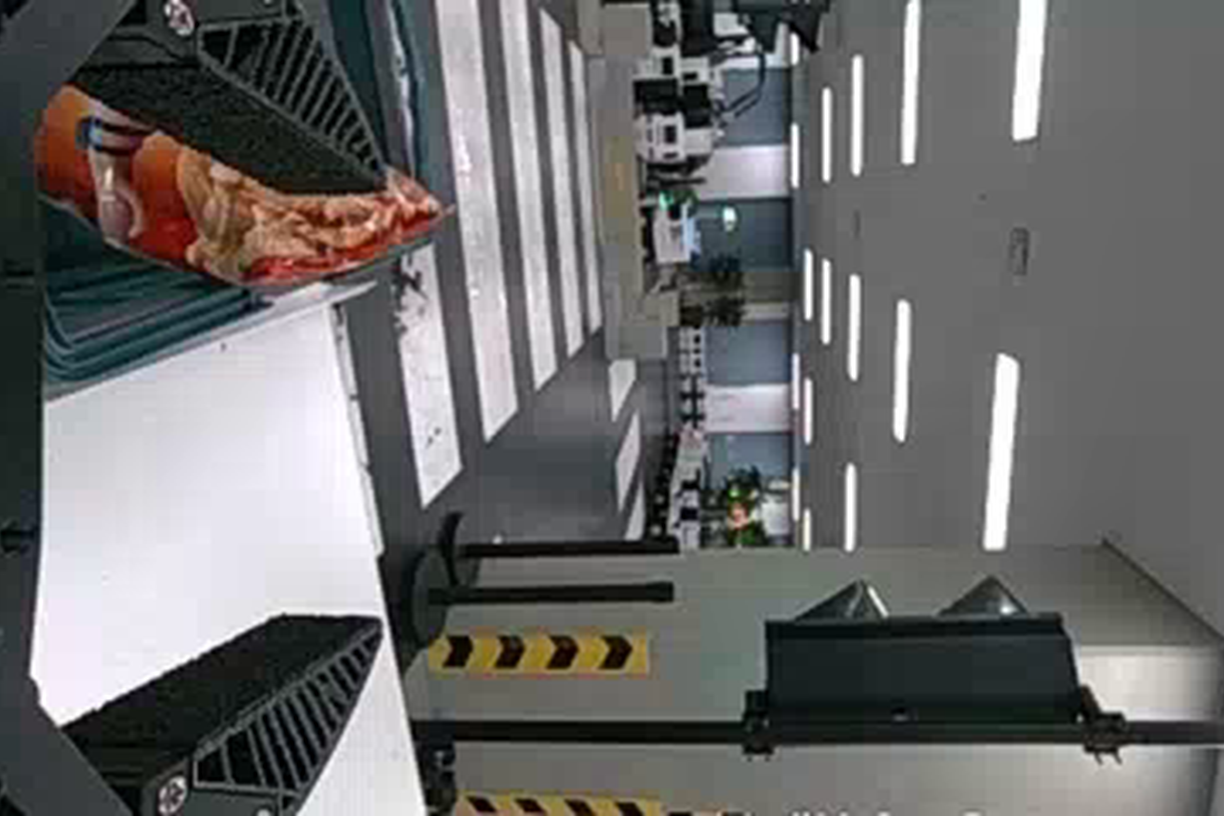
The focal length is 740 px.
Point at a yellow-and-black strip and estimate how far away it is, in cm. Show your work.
Location: (603, 654)
Opposite edges: (430, 654), (647, 654)
Apparent size = 647 − 430 = 217 px
Physical size ≈ 77.1 cm
Depth = focal length × physical size / apparent size = 740 × 77.1 / 217 = 262.9 cm
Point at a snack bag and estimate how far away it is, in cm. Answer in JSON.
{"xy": [175, 209], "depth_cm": 26.5}
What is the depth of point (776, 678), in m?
1.774
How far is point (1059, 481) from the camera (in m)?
3.567
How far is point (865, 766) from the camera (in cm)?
259.0
